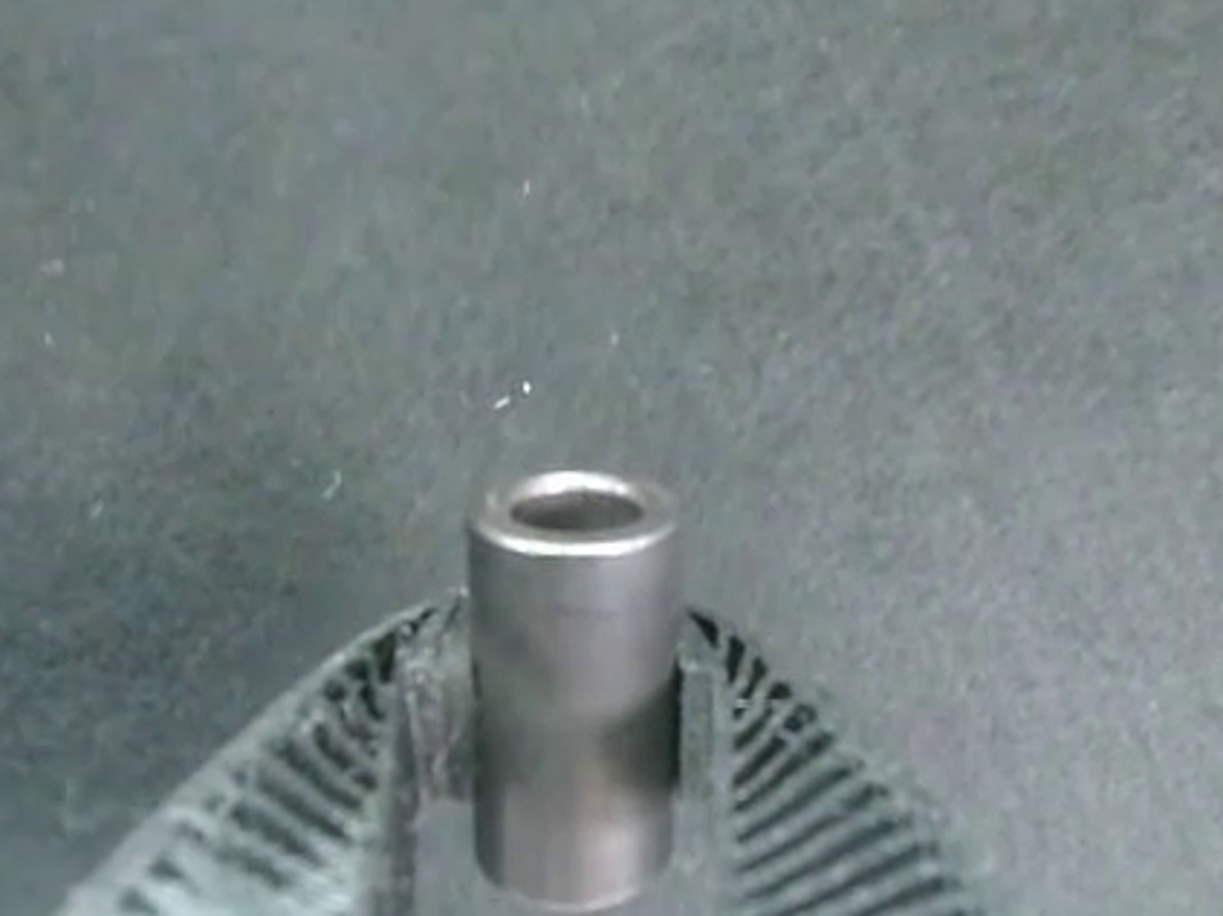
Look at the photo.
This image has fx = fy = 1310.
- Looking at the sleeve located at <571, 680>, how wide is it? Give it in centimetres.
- That'd be about 1.8cm.
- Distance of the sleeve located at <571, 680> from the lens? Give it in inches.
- 4.5in from the camera.
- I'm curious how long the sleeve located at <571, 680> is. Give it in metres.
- It's 0.041m long.
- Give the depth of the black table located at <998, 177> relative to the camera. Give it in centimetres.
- Close to 18.5cm.
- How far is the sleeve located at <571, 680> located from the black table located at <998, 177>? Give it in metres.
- It's about 0.107m.
